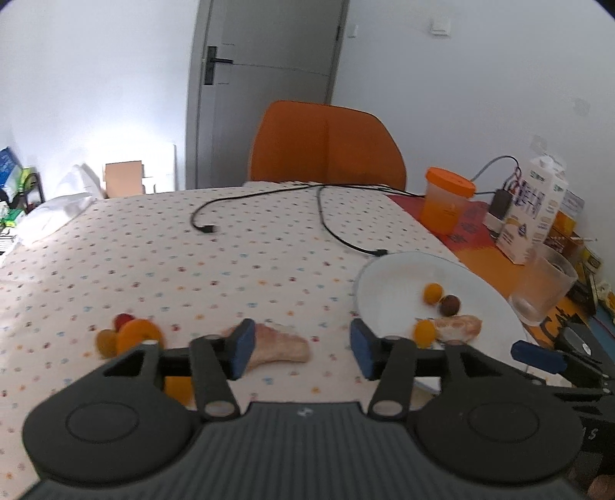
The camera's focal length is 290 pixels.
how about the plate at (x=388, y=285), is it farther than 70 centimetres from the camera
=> no
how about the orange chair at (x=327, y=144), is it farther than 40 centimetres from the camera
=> yes
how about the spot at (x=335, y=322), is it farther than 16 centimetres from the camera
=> yes
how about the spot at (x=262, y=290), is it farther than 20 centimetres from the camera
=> yes
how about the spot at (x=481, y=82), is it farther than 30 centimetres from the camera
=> yes
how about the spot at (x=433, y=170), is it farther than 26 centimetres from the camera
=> yes
